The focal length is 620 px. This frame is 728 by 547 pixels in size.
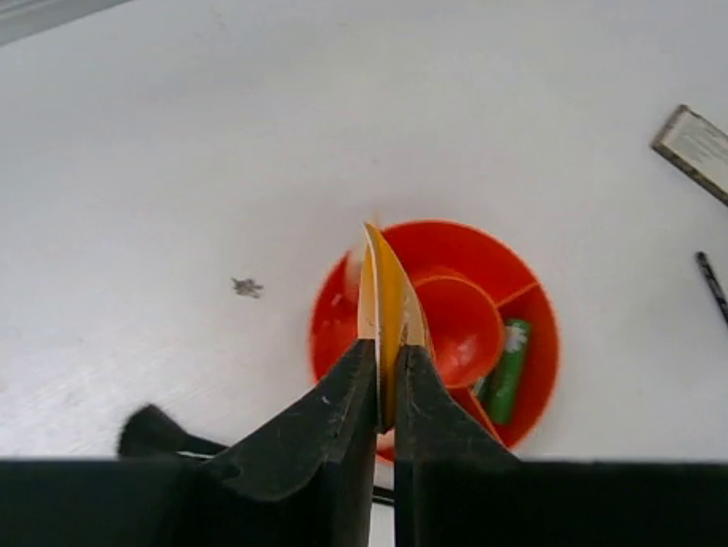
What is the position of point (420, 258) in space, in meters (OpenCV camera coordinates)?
(0.038, -0.010, 0.413)

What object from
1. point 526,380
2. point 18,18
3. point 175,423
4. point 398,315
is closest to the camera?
point 398,315

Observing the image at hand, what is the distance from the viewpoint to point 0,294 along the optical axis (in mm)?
431

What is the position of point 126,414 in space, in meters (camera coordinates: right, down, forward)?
(-0.154, 0.092, 0.413)

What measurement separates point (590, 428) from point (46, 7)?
53.2cm

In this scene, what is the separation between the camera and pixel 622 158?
515mm

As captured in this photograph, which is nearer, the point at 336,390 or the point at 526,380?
the point at 336,390

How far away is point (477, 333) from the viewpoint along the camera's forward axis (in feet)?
1.143

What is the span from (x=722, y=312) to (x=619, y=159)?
0.151 metres

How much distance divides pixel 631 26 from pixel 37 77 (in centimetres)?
50.7

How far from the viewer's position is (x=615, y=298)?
1.554 ft

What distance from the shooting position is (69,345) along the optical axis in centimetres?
42.4

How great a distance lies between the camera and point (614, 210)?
0.498 meters

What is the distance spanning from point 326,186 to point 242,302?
0.110 meters

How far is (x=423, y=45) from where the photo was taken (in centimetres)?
53.0

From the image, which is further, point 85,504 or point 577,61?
point 577,61

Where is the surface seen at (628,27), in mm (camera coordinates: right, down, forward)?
(246, -228, 561)

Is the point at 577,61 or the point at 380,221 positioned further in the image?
the point at 577,61

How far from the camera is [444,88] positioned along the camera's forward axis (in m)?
0.519

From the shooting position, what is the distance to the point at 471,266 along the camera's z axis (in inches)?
16.30

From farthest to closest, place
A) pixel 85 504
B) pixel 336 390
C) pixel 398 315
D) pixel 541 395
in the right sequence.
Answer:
1. pixel 541 395
2. pixel 398 315
3. pixel 336 390
4. pixel 85 504

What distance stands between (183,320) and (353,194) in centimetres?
15.4

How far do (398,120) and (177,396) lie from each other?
0.269 meters
